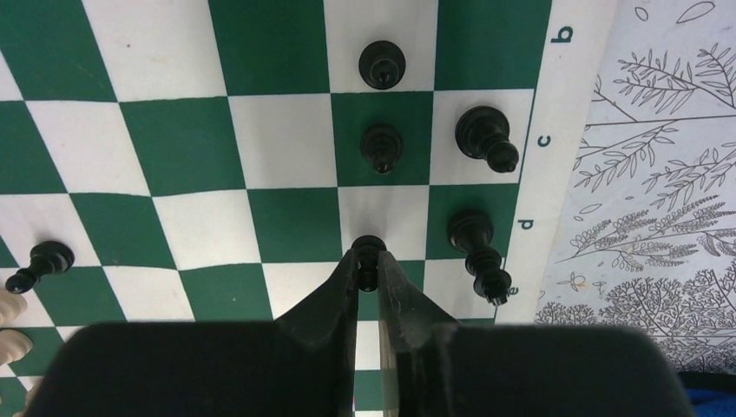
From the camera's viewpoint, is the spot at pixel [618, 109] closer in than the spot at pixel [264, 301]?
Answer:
Yes
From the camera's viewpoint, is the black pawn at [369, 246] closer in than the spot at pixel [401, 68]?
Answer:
No
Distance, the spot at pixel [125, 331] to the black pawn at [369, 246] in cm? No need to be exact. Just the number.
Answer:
13
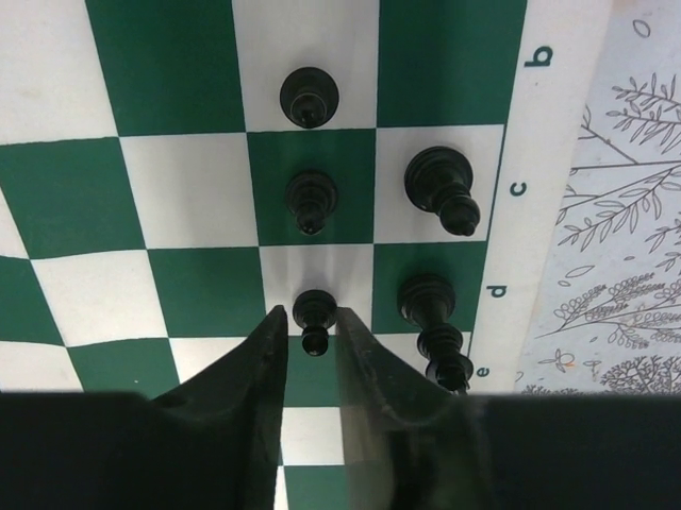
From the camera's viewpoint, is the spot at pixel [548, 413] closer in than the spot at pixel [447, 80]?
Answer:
Yes
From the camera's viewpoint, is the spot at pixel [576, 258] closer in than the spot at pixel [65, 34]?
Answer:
No
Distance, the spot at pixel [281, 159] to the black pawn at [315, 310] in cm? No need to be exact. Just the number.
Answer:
5
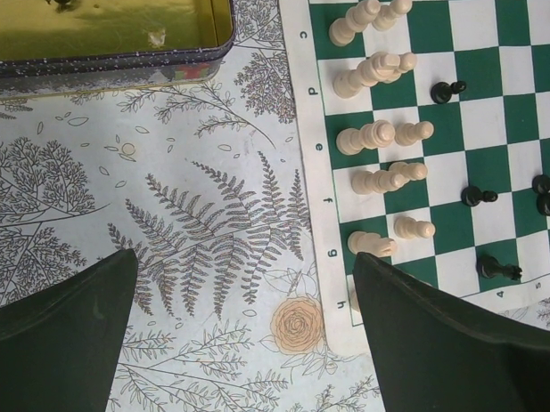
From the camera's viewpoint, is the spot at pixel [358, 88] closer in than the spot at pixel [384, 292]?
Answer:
No
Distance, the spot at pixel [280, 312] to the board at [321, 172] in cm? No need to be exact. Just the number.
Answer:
10
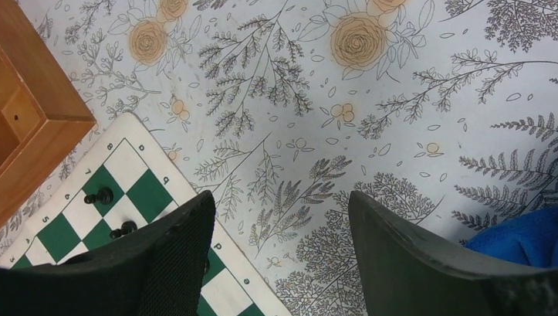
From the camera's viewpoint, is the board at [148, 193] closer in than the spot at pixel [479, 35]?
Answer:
No
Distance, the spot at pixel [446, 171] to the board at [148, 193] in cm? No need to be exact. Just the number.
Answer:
25
